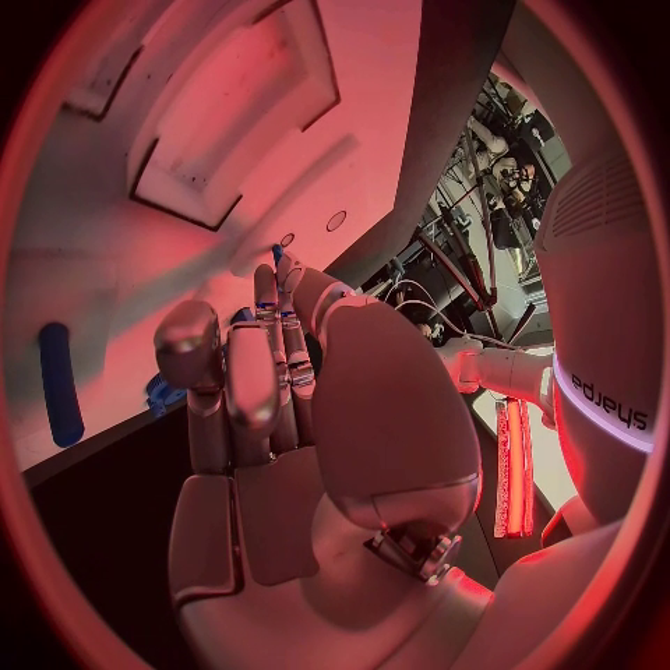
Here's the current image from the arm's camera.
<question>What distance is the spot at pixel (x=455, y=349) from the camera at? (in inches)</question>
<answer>About 16.6 in from the camera.</answer>
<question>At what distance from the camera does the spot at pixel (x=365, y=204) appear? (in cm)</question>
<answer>Around 17.7 cm.</answer>
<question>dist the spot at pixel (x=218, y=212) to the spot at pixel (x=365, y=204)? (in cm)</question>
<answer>Best guess: 15.8 cm.</answer>
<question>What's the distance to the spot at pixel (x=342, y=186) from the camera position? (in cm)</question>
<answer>12.7 cm, roughly.</answer>
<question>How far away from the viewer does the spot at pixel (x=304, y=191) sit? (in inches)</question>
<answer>About 4.1 in.</answer>
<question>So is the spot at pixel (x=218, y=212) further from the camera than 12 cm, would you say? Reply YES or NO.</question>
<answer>NO.</answer>
